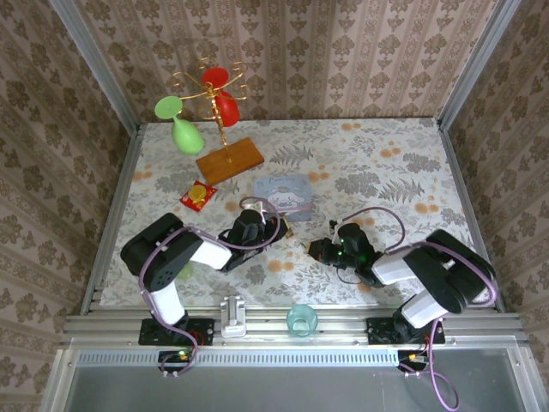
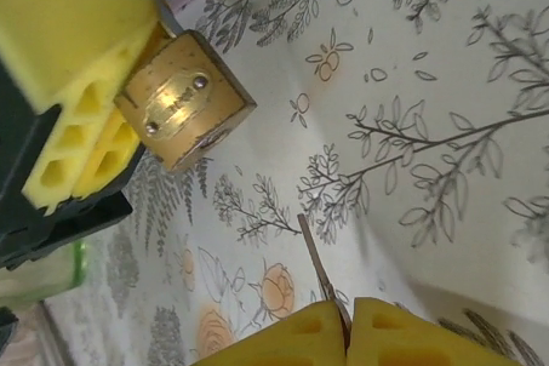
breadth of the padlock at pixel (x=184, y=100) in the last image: 0.029 metres
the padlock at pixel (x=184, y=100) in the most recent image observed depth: 0.122 metres
